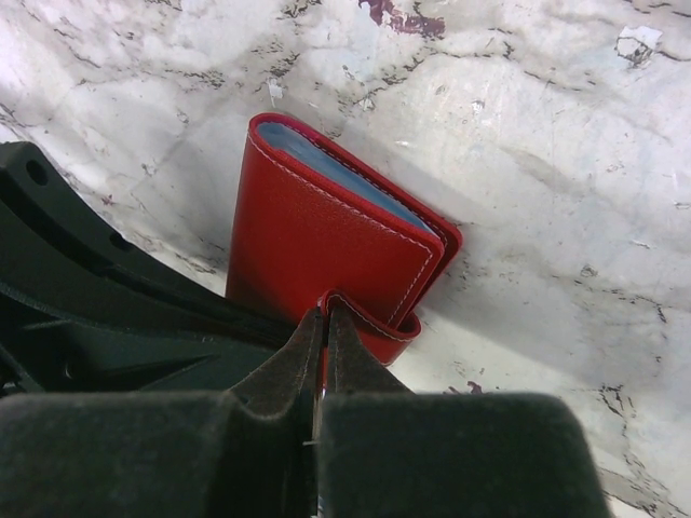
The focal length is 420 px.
Q: Which one is farther, camera-wise: point x=53, y=117 or point x=674, y=351?
A: Point x=53, y=117.
Q: farther from camera: point x=49, y=350 than point x=506, y=91? Write 1 for yes and 0 for no.
A: 1
Q: Find which of point x=255, y=158 and point x=233, y=334 lies farther from the camera.
A: Point x=233, y=334.
Q: Camera distance of point x=232, y=198?
A: 18.1 centimeters.
